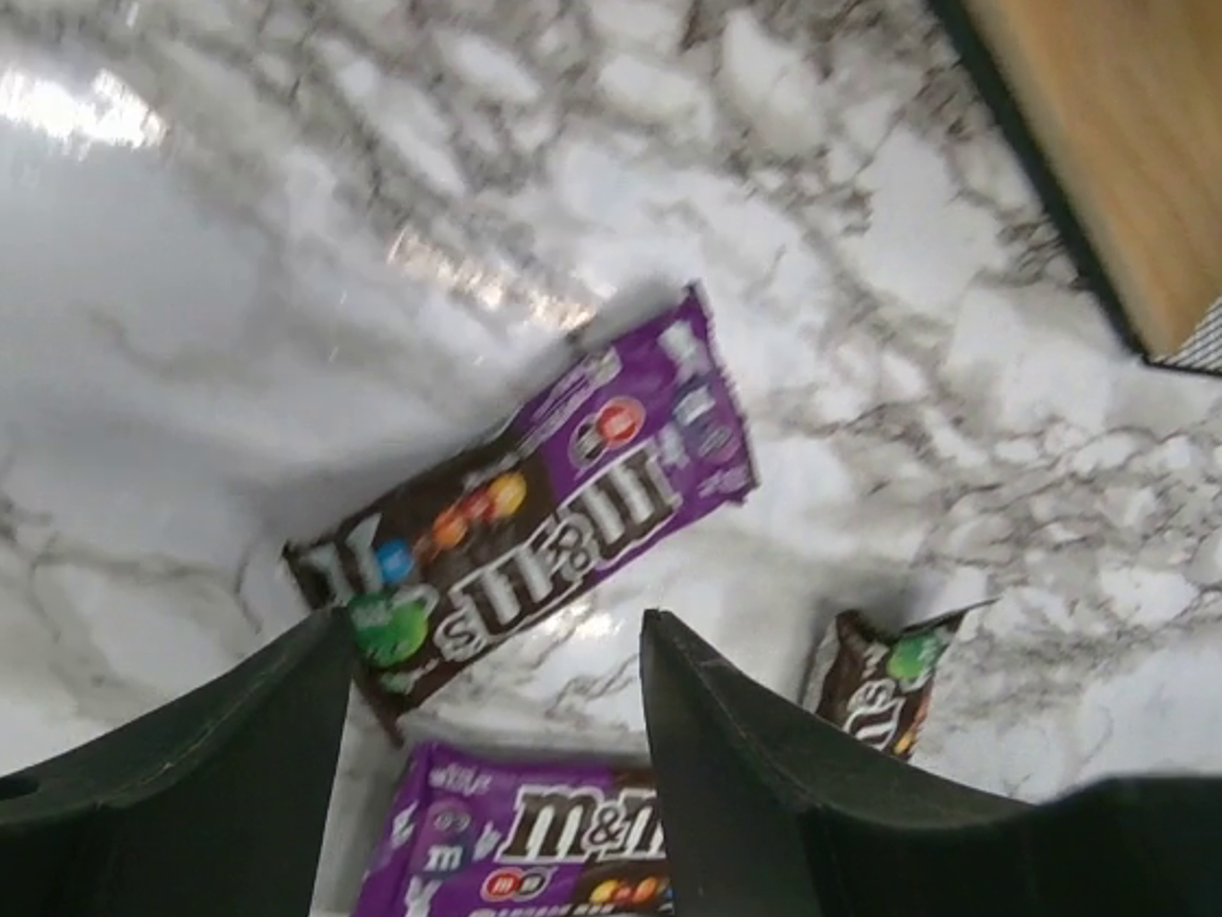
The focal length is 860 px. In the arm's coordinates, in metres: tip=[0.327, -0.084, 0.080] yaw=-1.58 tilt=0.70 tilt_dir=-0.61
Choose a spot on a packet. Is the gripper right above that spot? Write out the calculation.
Packet: at (627, 448)
Where the gripper would land: (411, 551)
Error right in the picture ≈ 0.059 m
Error up in the picture ≈ 0.016 m
Picture right, in the arm's axes = (cos(yaw), sin(yaw)) = (cos(-1.58), sin(-1.58)) = (-0.009, -1.000)
Picture up, in the arm's axes = (-sin(yaw), cos(yaw)) = (1.000, -0.009)
Move = error right * picture right + error up * picture up = 0.059 * (-0.009, -1.000) + 0.016 * (1.000, -0.009) = (0.015, -0.059) m
Goal = tip + move = (0.327, -0.084) + (0.015, -0.059) = (0.342, -0.143) m
Length of the move = sqrt(0.015^2 + (-0.059)^2) = 0.061 m
Lined up (within 0.02 m)? 0.061 >= 0.02, so no
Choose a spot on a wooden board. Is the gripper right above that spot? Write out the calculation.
Wooden board: at (1113, 70)
Where the gripper would land: (411, 551)
Error right in the picture ≈ 0.207 m
Error up in the picture ≈ 0.110 m
Picture right, in the arm's axes = (cos(yaw), sin(yaw)) = (cos(-1.58), sin(-1.58)) = (-0.009, -1.000)
Picture up, in the arm's axes = (-sin(yaw), cos(yaw)) = (1.000, -0.009)
Move = error right * picture right + error up * picture up = 0.207 * (-0.009, -1.000) + 0.110 * (1.000, -0.009) = (0.108, -0.208) m
Goal = tip + move = (0.327, -0.084) + (0.108, -0.208) = (0.435, -0.292) m
Length of the move = sqrt(0.108^2 + (-0.208)^2) = 0.234 m
Lined up (within 0.02 m)? 0.234 >= 0.02, so no
